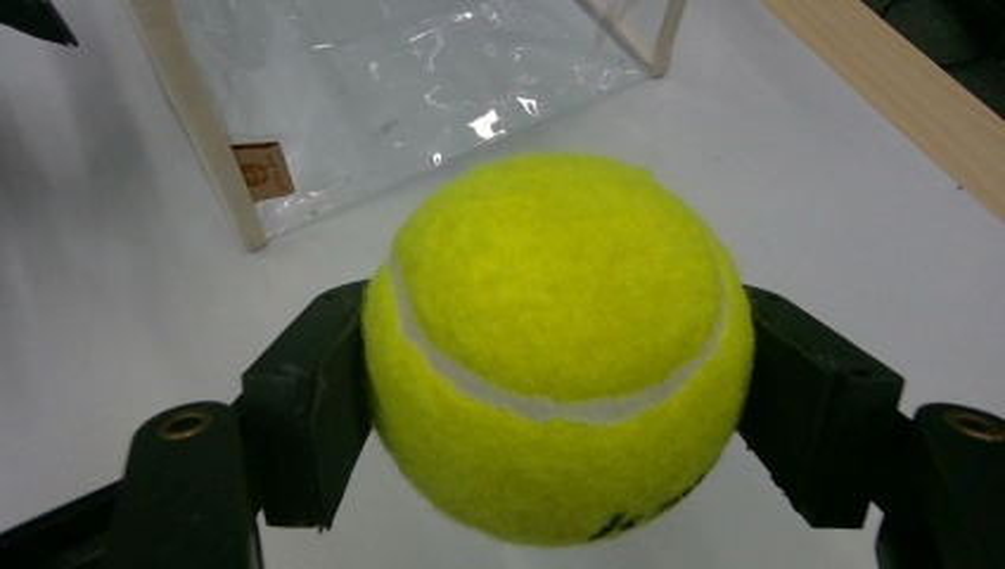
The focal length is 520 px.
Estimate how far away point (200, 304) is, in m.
0.231
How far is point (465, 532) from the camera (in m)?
0.198
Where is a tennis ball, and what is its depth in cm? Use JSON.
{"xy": [560, 337], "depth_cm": 6.8}
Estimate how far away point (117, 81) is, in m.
0.281
